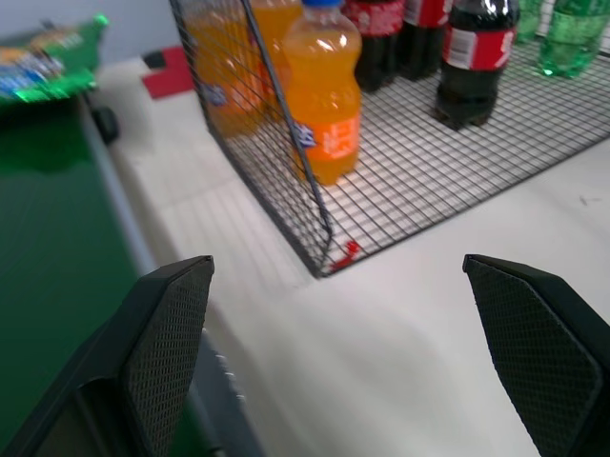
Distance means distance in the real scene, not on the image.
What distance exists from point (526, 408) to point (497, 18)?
1.090 feet

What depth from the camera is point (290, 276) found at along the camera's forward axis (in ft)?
0.878

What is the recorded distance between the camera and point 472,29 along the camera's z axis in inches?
12.27

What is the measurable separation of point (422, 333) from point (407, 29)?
342 mm

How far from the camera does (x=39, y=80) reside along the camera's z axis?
0.315 meters

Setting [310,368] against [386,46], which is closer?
[310,368]

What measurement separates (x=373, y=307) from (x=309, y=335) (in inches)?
1.80

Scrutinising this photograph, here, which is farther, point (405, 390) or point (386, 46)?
point (386, 46)

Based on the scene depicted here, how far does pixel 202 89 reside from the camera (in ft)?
1.223

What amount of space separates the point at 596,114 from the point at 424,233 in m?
0.259

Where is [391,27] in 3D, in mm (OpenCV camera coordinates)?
(88, -211, 380)

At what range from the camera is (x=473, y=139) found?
14.43 inches

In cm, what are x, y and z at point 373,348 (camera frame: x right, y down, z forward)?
(4.1, 7.0, 22.5)

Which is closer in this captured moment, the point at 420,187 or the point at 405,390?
the point at 405,390

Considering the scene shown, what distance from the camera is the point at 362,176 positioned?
1.115 feet

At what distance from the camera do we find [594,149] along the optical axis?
1.118ft

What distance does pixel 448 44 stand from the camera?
1.090ft
